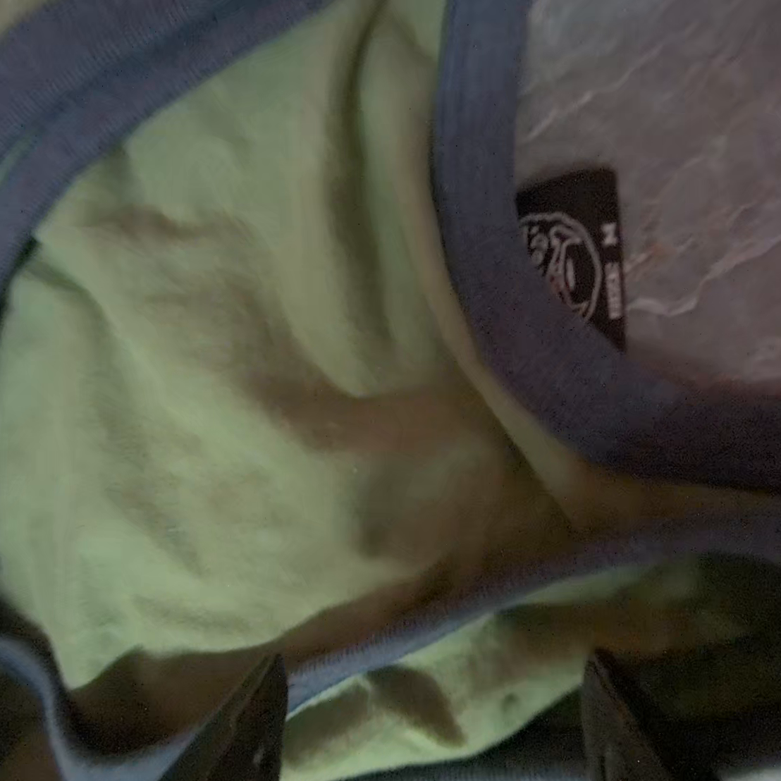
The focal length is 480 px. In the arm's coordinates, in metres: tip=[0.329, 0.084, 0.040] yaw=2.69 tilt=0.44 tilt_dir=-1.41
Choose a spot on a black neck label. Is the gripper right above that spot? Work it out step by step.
Black neck label: at (573, 249)
Spot straight below the gripper: (441, 638)
Offset right in the image ≈ 0.027 m
Offset up in the image ≈ 0.082 m
Image right, in the arm's axes = (cos(yaw), sin(yaw)) = (cos(2.69), sin(2.69)) = (-0.900, 0.436)
Image up, in the arm's axes = (-sin(yaw), cos(yaw)) = (-0.436, -0.900)
Move = offset right · image right + offset up · image up = 0.027 · (-0.900, 0.436) + 0.082 · (-0.436, -0.900) = (-0.060, -0.062) m
Target = tip + move = (0.329, 0.084) + (-0.060, -0.062) = (0.269, 0.022) m
Length of the move = √((-0.060)² + (-0.062)²) = 0.086 m
Lined up (within 0.02 m)? 0.086 ≥ 0.02, so no
